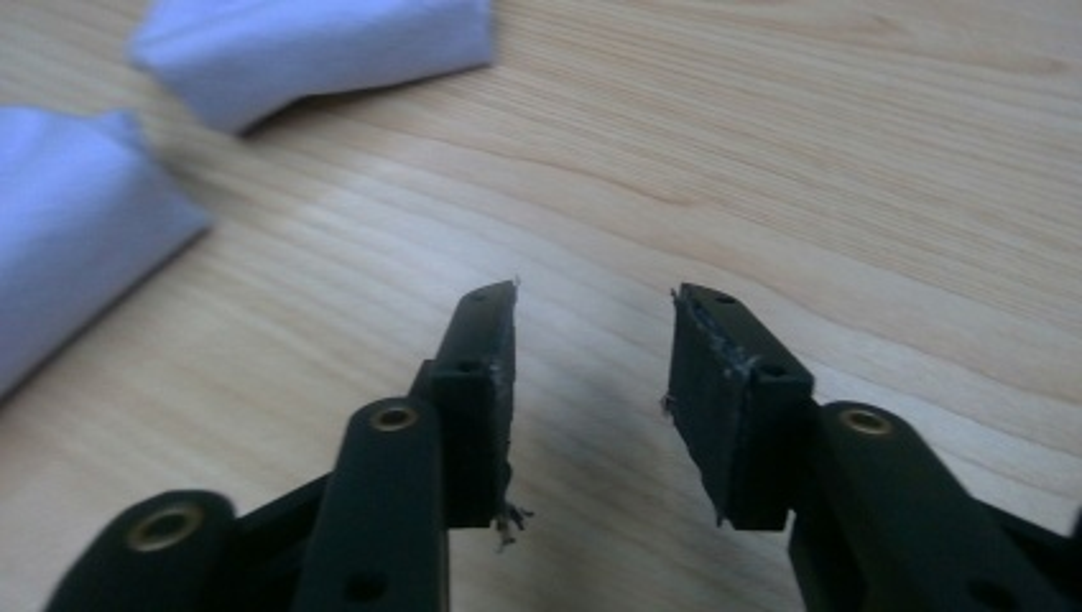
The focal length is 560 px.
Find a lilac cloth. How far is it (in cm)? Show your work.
Location: (241, 54)
Endpoints: (141, 66), (470, 66)
Apparent span = 470 − 141 = 329 px
Real span ≈ 8.5 cm
Distance from the camera = focal length × real span ÷ apparent span = 560 × 8.5 ÷ 329 = 14.5 cm
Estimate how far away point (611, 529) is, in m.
0.111
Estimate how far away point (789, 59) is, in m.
0.172
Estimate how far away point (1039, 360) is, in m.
0.125
